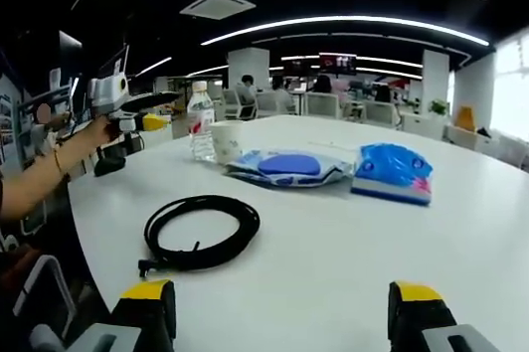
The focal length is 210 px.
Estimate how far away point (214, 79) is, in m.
5.06
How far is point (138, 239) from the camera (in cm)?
21.0
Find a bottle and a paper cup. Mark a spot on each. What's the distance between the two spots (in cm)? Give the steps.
Bottle: pixel (200, 105), depth ≈ 41.1 cm
Paper cup: pixel (226, 132), depth ≈ 39.2 cm
Difference across the image ≈ 9.8 cm
Depth difference = 41.1 − 39.2 = 1.9 cm
Total distance = √(difference across the image² + depth difference²) = √(9.8² + 1.9²) = 10.0 cm
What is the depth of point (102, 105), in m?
0.27
